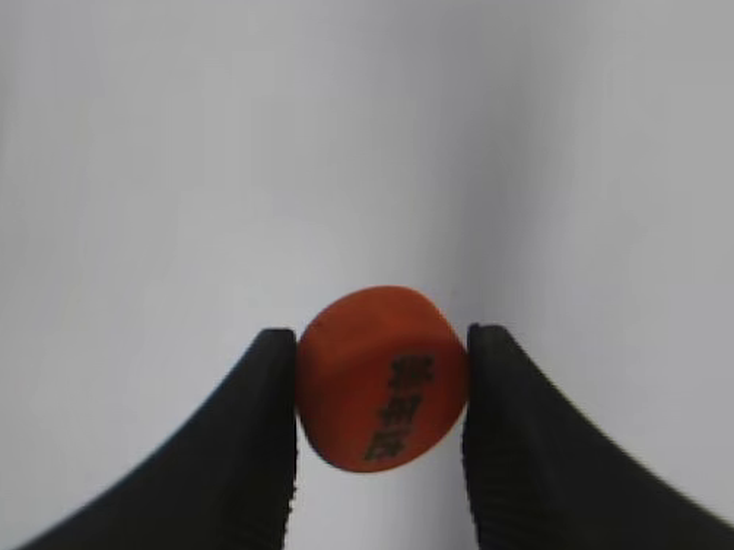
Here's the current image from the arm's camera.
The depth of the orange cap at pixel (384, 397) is 4.4 inches.
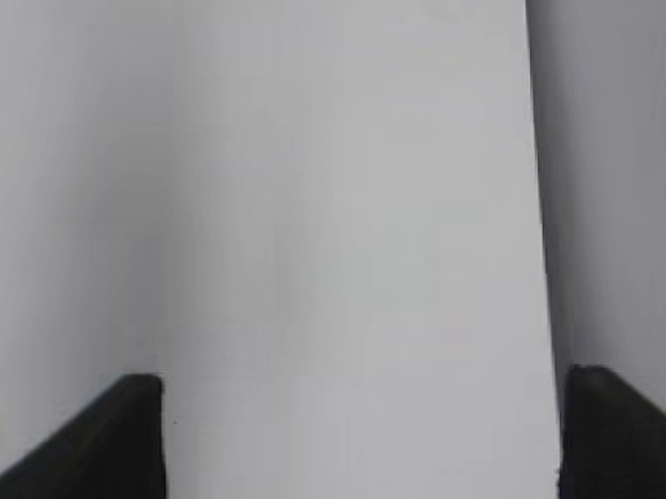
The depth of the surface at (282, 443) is 14.0 inches.
